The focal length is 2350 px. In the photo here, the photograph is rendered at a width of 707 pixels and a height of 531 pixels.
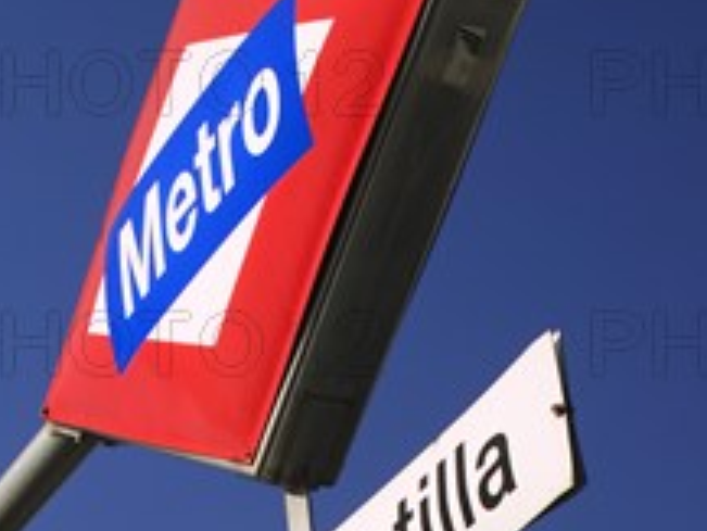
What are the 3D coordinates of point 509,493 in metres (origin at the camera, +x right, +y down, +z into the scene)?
(0.27, 0.39, 4.11)

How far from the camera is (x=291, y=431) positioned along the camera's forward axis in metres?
4.45

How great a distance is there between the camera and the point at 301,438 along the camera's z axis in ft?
14.7

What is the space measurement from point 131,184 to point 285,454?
3.55 ft

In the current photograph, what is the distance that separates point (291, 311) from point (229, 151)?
0.53 meters

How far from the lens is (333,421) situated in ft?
14.8

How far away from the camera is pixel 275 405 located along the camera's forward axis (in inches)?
175

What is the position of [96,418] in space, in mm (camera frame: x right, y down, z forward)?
(-565, 336, 5159)

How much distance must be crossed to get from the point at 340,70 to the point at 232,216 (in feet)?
1.53

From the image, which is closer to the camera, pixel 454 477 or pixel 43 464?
pixel 454 477

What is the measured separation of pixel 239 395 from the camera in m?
4.55

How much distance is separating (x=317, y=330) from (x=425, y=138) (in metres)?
0.41

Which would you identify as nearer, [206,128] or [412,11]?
[412,11]

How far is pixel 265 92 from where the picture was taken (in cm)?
473

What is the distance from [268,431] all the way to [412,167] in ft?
1.87

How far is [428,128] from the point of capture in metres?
4.34

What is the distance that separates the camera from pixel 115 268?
17.5 ft

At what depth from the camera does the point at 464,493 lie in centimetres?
423

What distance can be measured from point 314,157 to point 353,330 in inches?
13.3

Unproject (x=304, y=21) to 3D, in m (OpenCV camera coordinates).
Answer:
(-0.10, -0.49, 4.65)
